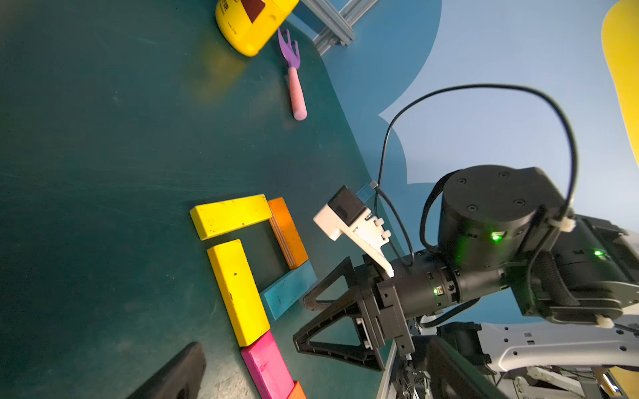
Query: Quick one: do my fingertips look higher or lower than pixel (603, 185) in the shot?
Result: Lower.
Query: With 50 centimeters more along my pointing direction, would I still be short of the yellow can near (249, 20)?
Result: No.
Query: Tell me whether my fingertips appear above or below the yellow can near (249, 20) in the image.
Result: Below.
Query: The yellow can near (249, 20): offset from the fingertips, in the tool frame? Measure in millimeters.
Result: 84 millimeters left, 164 millimeters up and 294 millimeters forward.
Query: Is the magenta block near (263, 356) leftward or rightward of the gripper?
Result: Left.
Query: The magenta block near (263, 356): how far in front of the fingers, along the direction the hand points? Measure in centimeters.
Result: 6.4 centimeters.
